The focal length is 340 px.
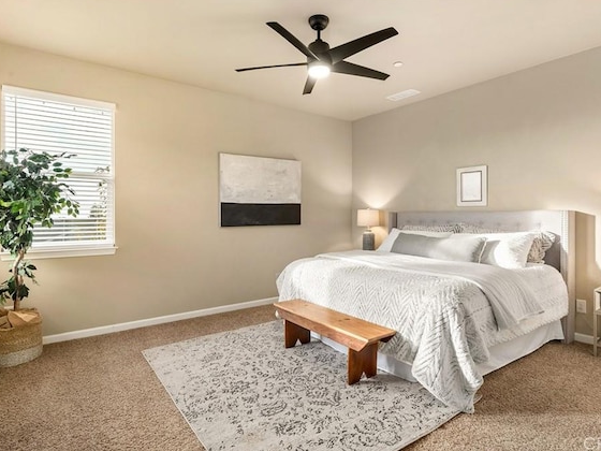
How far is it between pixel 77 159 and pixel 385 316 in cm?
327

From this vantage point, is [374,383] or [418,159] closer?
[374,383]

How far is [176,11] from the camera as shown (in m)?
2.63

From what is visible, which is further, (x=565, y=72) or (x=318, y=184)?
(x=318, y=184)

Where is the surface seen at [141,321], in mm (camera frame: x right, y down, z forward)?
(-1753, 1058, 3846)

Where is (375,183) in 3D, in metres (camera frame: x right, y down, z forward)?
(1.17, -0.66, 5.32)

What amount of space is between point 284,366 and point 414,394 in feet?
3.27

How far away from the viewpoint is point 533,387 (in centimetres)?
234

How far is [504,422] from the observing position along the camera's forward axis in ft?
6.40

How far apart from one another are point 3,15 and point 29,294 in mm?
2346

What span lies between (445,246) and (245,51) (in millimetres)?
2738

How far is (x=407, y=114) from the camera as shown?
4.83m

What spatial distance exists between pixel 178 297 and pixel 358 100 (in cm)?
343

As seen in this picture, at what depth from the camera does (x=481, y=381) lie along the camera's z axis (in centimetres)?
207

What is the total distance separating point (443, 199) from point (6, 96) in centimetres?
474

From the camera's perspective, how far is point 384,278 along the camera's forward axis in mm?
2670

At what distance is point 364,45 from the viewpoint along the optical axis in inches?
96.7

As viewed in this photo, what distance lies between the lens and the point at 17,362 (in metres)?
2.84

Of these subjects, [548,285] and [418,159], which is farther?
[418,159]

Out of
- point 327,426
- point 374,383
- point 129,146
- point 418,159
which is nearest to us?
point 327,426

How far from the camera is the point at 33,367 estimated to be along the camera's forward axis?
2810 millimetres

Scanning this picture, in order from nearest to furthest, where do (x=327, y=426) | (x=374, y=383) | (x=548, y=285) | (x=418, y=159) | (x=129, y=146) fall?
(x=327, y=426) → (x=374, y=383) → (x=548, y=285) → (x=129, y=146) → (x=418, y=159)

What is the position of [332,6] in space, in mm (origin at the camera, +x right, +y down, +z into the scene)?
(236, -1619, 2533)
